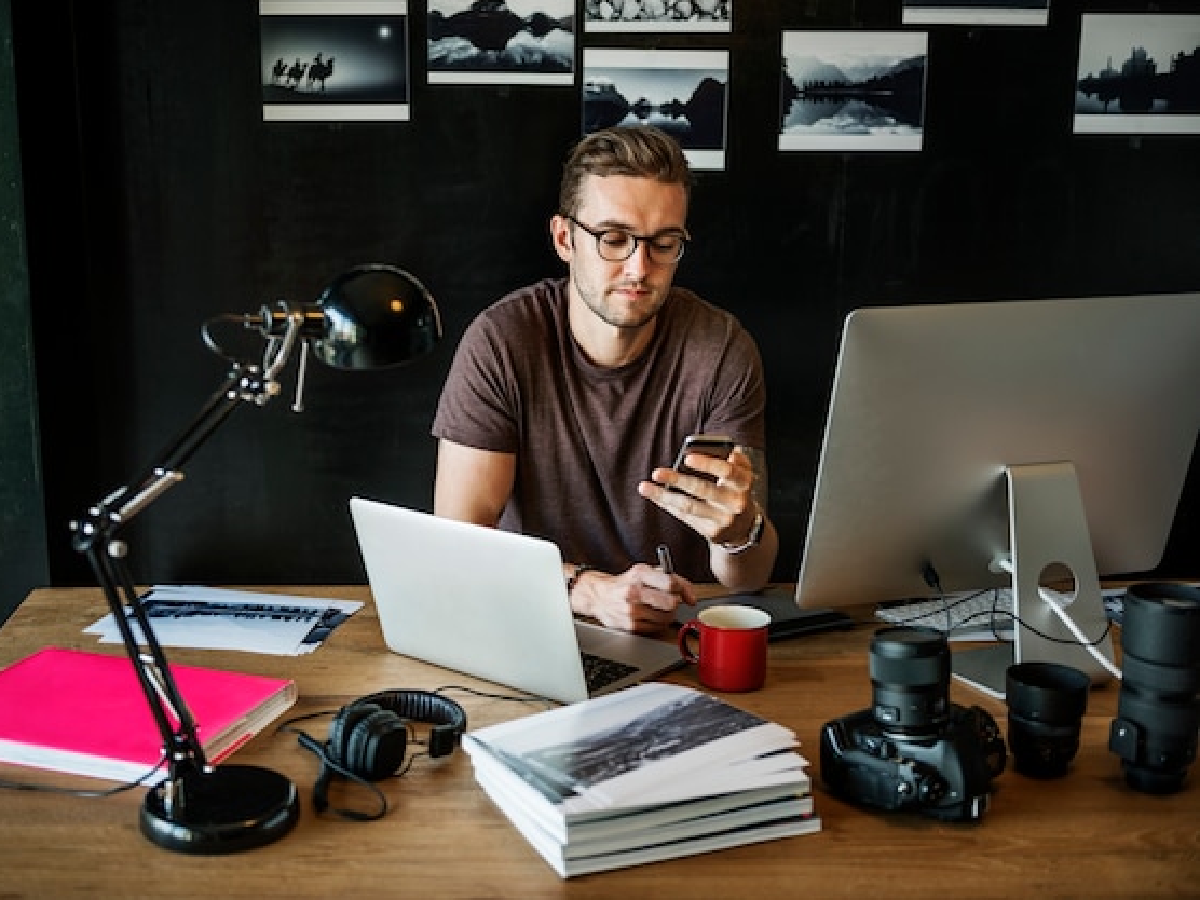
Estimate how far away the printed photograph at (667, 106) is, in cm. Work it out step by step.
Edges: (581, 109), (728, 109)
Actual size ~ 31.2 cm
Apparent size = 728 - 581 = 147 px
Focal length ~ 1280 px
Depth = focal length * actual size / apparent size = 1280 * 31.2 / 147 = 271.7 cm
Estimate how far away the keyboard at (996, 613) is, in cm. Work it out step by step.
Edges: (874, 613), (1121, 613)
Actual size ~ 36.2 cm
Apparent size = 1121 - 874 = 247 px
Depth = focal length * actual size / apparent size = 1280 * 36.2 / 247 = 187.6 cm
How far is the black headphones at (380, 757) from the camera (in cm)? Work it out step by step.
Edges: (312, 803), (465, 713)
Actual size ~ 18.6 cm
Apparent size = sqrt((465 - 312)**2 + (803 - 713)**2) = 178 px
Depth = focal length * actual size / apparent size = 1280 * 18.6 / 178 = 133.8 cm
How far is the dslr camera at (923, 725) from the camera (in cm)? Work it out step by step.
Edges: (910, 626), (910, 814)
Actual size ~ 18.7 cm
Apparent size = 814 - 626 = 188 px
Depth = focal length * actual size / apparent size = 1280 * 18.7 / 188 = 127.3 cm
